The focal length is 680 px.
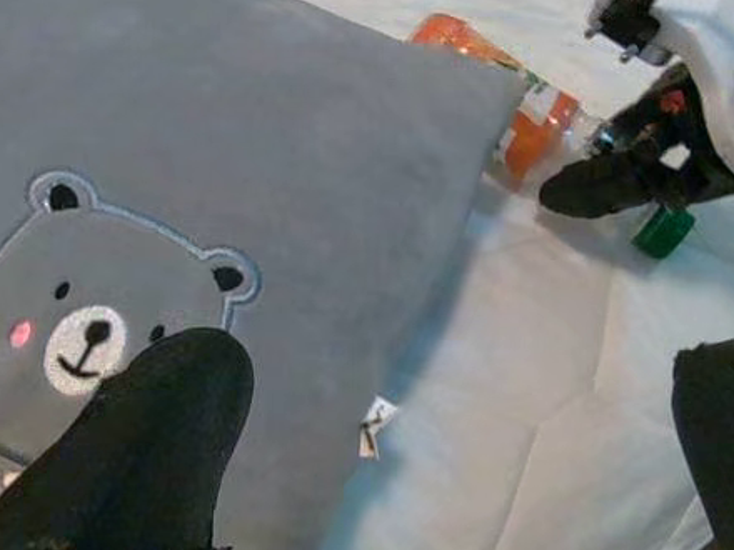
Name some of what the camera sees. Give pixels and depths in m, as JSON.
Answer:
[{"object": "pillow", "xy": [165, 160], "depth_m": 0.223}]

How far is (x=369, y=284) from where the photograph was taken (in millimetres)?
237

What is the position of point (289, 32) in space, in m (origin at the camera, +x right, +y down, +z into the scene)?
(-0.029, -0.091, 0.268)

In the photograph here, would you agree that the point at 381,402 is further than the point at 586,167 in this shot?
No

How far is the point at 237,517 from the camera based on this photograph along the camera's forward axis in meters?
0.204

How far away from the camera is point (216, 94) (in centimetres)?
24.0

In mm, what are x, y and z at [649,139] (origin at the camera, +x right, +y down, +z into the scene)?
(123, -59, 297)

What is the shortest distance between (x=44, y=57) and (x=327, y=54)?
97mm

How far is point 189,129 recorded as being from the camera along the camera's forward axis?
0.756ft

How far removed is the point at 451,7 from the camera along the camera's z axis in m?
0.473

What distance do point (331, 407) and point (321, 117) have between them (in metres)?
0.102

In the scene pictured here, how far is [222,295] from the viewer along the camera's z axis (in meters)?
0.212

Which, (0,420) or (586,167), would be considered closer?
(0,420)

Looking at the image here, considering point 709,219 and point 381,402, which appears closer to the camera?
point 381,402

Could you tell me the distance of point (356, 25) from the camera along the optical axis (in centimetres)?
28.7

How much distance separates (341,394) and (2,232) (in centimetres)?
11.2

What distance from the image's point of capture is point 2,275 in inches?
8.01

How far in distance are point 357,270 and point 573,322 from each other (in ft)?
0.486
